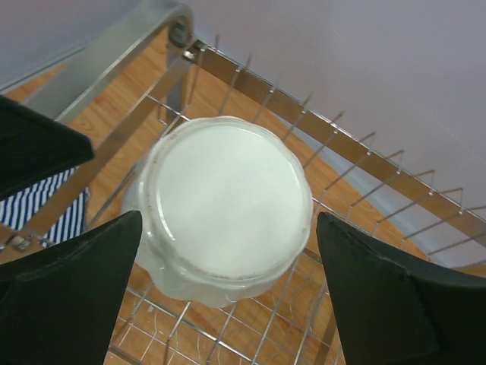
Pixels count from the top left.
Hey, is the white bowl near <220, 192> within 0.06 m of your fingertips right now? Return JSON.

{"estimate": true}

